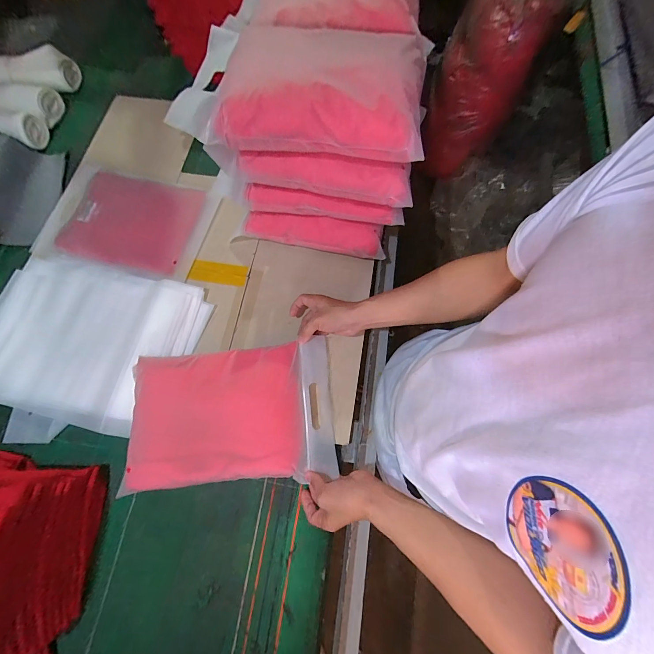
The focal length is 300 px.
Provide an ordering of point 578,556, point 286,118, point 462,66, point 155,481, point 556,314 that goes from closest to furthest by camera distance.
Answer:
point 578,556, point 556,314, point 286,118, point 155,481, point 462,66

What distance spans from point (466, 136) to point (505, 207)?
0.489 meters

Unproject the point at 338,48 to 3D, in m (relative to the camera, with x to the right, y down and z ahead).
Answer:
(0.016, -0.382, 0.407)

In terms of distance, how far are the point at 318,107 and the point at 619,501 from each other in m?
0.468

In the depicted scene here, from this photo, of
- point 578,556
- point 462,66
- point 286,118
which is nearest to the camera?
point 578,556

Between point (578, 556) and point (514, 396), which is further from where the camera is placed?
point (514, 396)

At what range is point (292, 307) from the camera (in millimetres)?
568

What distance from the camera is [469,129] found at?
1.617 metres

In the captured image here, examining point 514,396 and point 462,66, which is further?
point 462,66

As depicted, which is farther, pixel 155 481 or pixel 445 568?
pixel 155 481

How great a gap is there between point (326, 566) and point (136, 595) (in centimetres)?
29.9

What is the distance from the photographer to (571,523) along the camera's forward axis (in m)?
0.180

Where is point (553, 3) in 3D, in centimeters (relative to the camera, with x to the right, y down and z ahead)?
(90.0, -128.8, 118.1)

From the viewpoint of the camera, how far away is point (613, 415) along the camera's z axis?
0.584 ft

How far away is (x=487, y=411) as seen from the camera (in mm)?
296

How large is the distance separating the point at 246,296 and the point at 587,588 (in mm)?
583

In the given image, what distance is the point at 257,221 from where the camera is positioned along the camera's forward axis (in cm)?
59.4

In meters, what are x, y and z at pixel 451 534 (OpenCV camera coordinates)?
(0.148, 0.248, 0.354)

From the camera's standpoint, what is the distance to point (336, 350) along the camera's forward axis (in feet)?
1.822

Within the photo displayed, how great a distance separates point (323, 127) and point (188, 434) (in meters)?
0.484

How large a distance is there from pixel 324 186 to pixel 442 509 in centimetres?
48.8

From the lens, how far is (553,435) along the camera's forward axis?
212 mm

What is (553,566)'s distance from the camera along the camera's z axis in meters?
0.186
